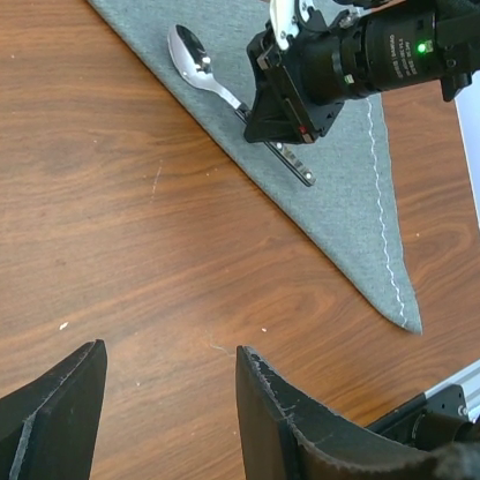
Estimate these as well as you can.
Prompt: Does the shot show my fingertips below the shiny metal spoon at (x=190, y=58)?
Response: yes

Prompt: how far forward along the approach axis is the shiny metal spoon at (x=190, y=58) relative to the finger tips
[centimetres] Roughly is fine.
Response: 36 cm

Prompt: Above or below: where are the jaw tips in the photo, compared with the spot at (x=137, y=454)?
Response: above

